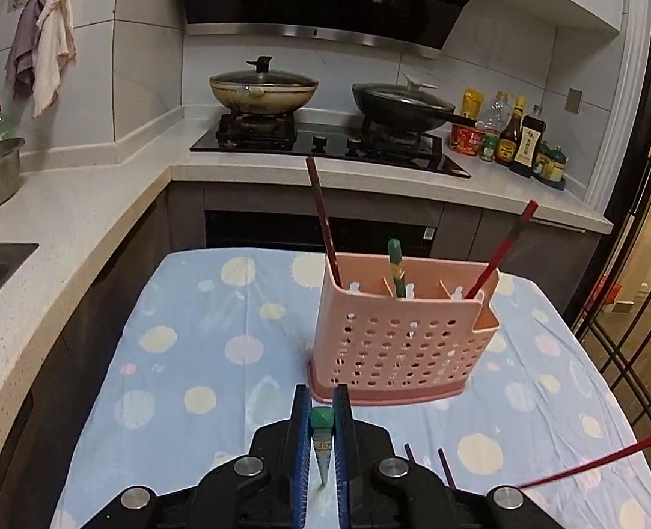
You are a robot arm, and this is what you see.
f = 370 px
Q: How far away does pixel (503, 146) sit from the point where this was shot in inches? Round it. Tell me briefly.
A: That's 48in.
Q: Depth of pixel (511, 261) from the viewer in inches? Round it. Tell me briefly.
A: That's 40in.
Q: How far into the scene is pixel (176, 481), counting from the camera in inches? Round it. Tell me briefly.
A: It's roughly 10in from the lens.
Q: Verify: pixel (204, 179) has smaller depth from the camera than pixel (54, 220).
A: no
